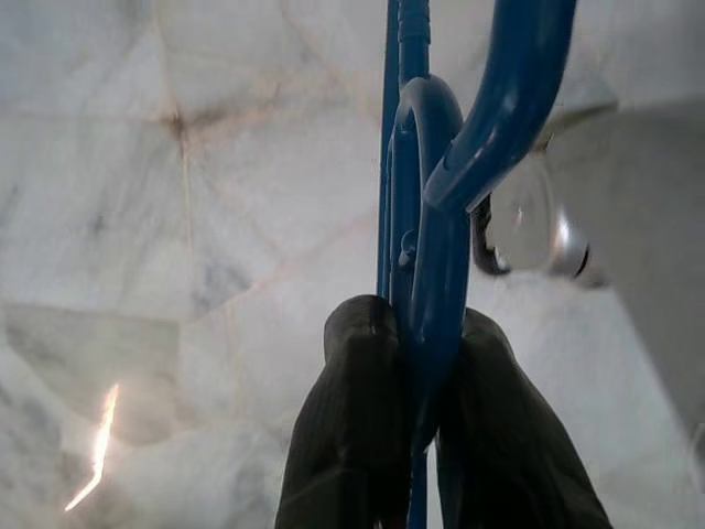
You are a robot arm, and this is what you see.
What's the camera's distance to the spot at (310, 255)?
approx. 26.8 in
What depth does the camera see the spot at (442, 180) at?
approx. 2.4 in
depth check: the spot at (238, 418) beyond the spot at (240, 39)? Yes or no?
yes
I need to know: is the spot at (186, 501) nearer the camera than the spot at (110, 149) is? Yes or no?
no
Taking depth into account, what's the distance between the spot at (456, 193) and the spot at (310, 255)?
approx. 24.7 in
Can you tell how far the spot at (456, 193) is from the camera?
approx. 2.4 in
